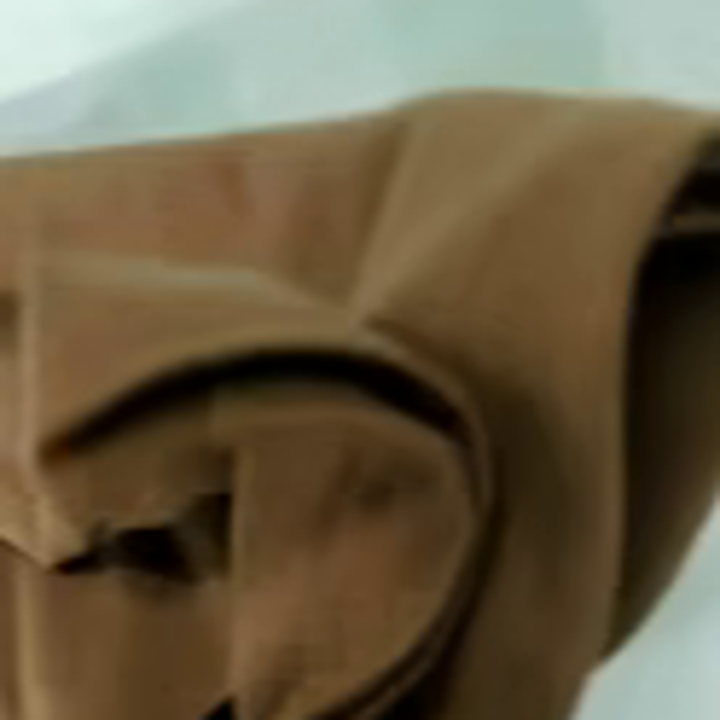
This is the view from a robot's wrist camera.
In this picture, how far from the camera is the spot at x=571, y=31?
0.222m
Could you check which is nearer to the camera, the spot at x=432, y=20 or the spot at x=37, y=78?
The spot at x=432, y=20
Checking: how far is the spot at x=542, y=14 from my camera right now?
0.224m
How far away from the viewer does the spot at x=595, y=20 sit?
0.220m
